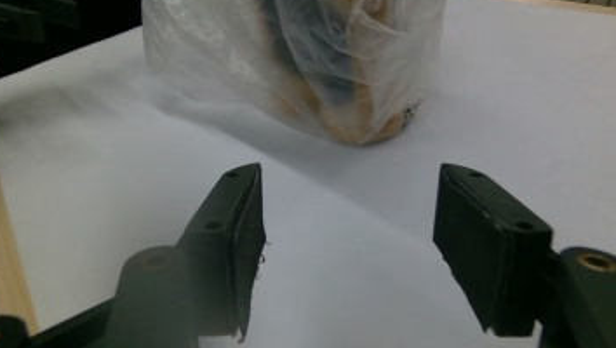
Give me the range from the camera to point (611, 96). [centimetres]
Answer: Roughly 26.0 centimetres.
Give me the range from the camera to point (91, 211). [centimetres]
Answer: Roughly 26.4 centimetres.
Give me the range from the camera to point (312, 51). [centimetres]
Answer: Roughly 22.3 centimetres.
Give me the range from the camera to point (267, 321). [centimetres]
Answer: Roughly 18.2 centimetres.
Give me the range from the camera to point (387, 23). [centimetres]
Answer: Roughly 20.9 centimetres.
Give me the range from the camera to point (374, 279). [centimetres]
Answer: Roughly 18.8 centimetres.
